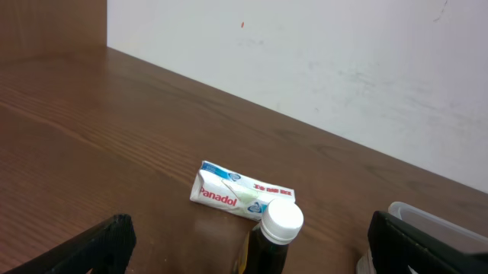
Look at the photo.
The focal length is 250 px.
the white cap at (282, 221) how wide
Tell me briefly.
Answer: About 2.8 cm.
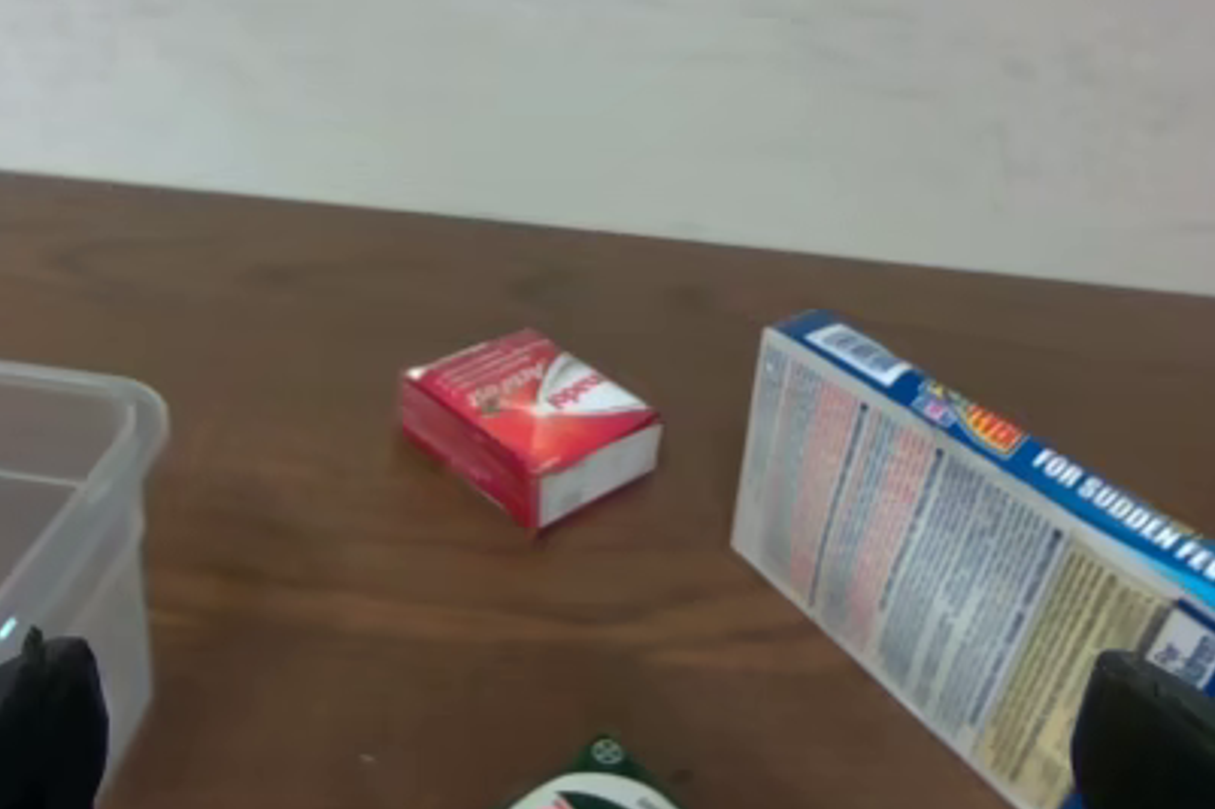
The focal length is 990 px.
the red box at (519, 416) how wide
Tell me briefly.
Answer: About 8.7 cm.
